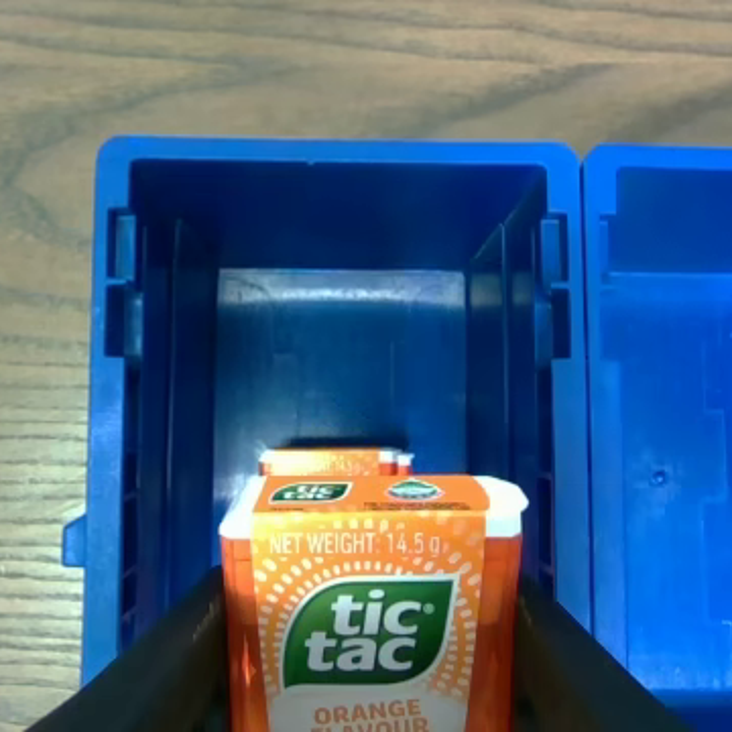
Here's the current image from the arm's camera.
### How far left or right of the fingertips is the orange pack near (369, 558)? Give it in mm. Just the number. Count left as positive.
-2

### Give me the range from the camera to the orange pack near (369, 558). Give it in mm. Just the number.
73

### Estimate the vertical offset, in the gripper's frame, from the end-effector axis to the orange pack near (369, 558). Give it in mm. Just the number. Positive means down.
-24

